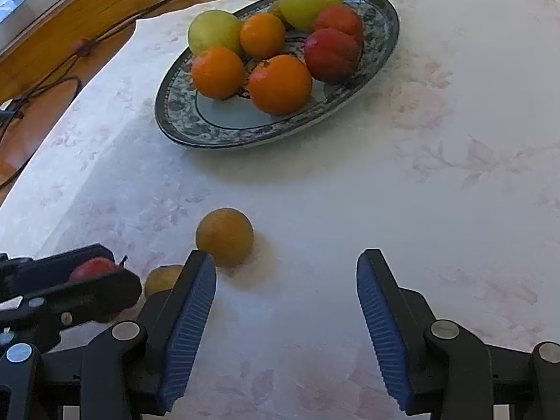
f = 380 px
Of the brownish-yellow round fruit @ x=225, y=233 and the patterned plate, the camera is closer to the brownish-yellow round fruit.
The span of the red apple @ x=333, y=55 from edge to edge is 1.2 in.
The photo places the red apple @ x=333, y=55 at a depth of 7.8 in.
